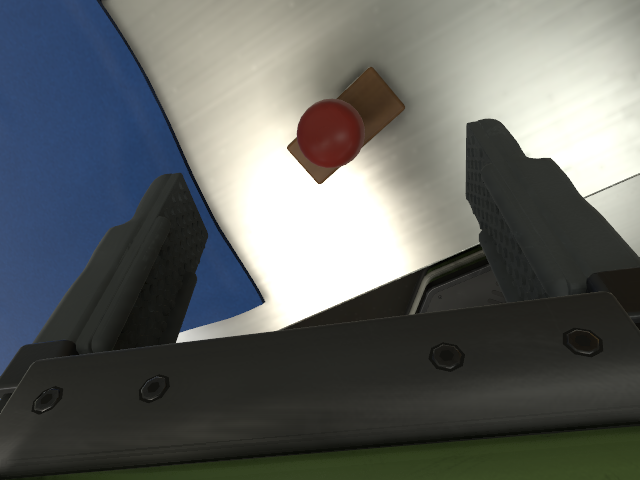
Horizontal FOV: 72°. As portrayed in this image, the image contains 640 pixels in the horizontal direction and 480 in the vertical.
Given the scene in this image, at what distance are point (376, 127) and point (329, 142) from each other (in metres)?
0.065

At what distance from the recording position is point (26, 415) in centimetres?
6.6

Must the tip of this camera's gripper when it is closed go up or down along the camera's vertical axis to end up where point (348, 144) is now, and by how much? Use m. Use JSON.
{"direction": "up", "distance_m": 0.022}

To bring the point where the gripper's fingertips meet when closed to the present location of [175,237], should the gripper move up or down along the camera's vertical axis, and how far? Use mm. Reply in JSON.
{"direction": "down", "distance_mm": 19}

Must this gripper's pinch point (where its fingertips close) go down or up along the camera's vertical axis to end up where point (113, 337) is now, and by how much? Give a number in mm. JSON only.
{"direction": "down", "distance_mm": 41}

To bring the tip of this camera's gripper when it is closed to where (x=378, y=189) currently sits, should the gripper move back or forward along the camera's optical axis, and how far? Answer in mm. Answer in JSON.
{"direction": "forward", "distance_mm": 118}

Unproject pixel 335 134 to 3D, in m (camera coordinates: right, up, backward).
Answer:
(0.007, 0.045, -0.186)

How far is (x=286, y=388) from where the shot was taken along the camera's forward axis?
61 mm

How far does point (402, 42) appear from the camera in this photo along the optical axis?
0.799ft

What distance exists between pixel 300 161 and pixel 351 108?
6.9 centimetres

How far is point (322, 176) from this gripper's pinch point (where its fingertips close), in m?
0.106

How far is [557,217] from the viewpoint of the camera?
0.303ft

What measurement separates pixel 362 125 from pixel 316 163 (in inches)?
1.05

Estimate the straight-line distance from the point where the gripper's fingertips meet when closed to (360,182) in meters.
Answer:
0.122

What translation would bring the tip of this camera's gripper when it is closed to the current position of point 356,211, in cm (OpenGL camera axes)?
(2.1, -0.2, -12.4)

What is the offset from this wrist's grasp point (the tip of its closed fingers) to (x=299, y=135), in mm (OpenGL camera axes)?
(-11, 27, -41)

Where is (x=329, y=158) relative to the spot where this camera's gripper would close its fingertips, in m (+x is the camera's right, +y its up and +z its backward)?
(0.002, 0.016, -0.040)

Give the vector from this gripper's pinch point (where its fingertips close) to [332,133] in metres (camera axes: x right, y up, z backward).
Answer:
(0.003, 0.026, -0.034)

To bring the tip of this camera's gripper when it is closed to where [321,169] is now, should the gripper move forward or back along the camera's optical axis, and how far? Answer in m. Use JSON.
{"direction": "forward", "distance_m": 0.103}

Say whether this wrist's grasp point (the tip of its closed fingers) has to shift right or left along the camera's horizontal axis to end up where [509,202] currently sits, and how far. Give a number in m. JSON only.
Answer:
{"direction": "right", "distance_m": 0.042}
